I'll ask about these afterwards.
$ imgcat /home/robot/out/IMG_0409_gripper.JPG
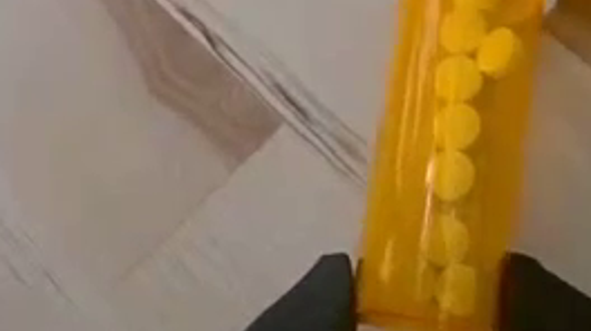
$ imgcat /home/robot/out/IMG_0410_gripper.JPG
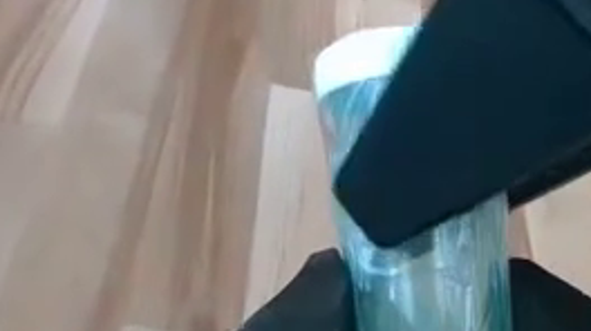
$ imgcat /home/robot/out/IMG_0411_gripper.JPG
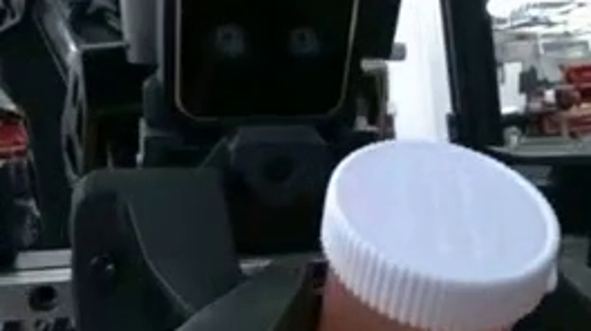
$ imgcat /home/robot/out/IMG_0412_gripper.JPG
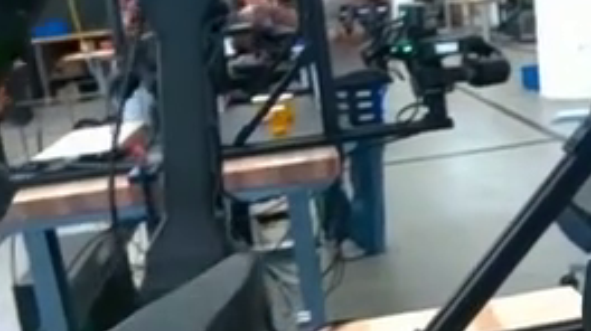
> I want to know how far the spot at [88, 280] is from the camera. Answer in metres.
1.906 meters
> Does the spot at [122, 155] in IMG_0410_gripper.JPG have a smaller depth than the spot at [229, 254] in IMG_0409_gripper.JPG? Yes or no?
no
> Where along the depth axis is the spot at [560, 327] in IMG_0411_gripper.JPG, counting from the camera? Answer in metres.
0.094 meters
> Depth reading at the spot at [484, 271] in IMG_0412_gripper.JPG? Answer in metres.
0.564 meters
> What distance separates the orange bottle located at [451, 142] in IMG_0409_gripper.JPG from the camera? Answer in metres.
0.101 meters
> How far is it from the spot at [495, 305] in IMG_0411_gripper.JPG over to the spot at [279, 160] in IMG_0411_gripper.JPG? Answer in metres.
0.093 meters
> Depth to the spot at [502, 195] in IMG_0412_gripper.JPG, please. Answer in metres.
3.554 meters
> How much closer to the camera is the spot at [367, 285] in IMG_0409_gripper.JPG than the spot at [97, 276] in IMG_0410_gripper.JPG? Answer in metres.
0.179 meters
